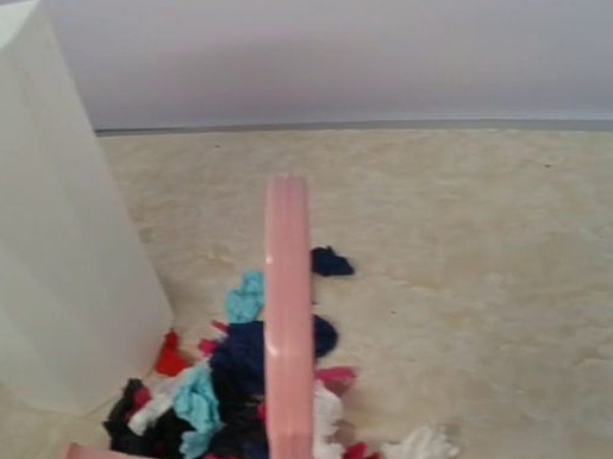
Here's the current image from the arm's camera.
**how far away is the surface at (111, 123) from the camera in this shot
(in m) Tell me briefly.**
Looking through the camera, the surface at (111, 123) is about 0.901 metres away.

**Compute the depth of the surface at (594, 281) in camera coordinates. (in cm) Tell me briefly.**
The estimated depth of the surface at (594, 281) from the camera is 43.2 centimetres.

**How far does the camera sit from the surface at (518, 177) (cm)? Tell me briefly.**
The distance from the camera to the surface at (518, 177) is 54.1 centimetres.

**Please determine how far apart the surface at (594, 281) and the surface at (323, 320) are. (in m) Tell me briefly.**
The surface at (323, 320) lies at a distance from the surface at (594, 281) of about 0.211 metres.

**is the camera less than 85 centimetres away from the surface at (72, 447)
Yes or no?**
Yes.

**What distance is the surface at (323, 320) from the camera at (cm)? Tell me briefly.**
The surface at (323, 320) sits 47.5 centimetres from the camera.

